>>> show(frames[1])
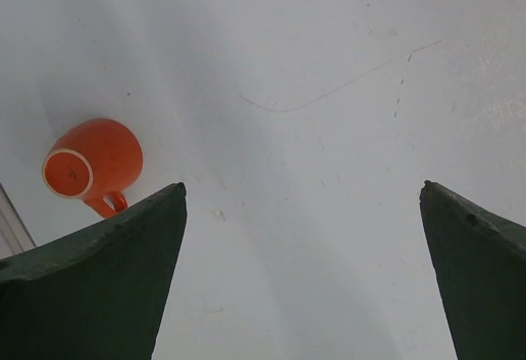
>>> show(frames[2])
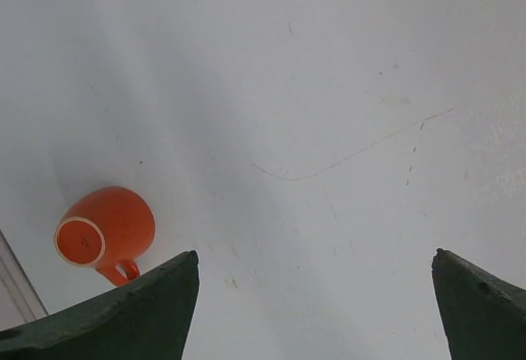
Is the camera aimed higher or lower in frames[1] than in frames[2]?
lower

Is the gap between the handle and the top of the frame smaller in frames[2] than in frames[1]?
no

